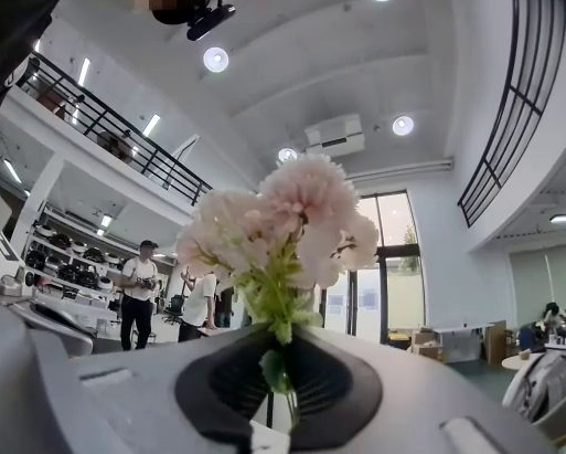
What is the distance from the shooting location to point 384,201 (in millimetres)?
4562

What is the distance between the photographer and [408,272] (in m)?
3.463

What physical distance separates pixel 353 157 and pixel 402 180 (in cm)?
167.6

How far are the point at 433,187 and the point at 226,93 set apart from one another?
634.9 centimetres

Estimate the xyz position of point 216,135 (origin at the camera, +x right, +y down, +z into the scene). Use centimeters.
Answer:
(-207.2, -290.7, 478.8)

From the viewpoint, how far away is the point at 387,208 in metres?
4.421

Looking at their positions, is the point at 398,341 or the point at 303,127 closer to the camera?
the point at 398,341

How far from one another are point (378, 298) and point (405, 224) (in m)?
2.122

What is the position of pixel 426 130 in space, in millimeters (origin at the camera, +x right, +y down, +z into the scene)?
(4086, -2863, 3600)

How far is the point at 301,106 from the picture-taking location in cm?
417.0

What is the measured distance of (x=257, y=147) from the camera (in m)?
5.585

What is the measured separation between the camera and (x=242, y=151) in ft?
18.231

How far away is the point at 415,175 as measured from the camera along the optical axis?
4023 millimetres

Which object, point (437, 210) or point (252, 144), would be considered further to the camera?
point (252, 144)

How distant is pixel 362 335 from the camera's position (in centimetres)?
336.1

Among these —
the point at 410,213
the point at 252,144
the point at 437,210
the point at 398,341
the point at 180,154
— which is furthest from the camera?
the point at 252,144

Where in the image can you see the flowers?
(274, 223)

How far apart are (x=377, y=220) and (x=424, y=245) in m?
1.460
